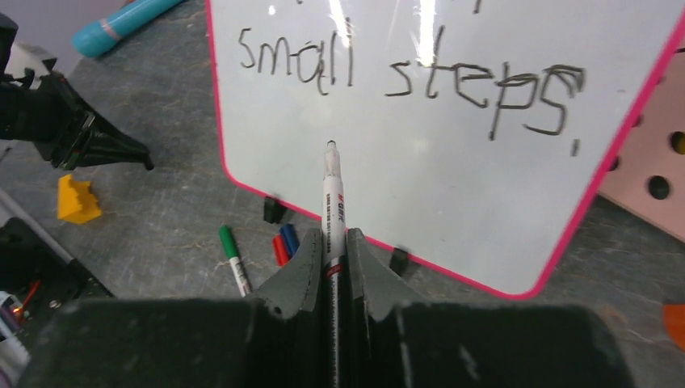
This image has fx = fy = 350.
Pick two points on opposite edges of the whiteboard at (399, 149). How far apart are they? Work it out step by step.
Physical size ≈ 35.9 cm
Edge pixels: (221, 149), (616, 149)
Size in the image = 616 - 221 = 395 px
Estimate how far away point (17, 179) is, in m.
0.563
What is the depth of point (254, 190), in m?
0.405
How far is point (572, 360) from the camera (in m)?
0.029
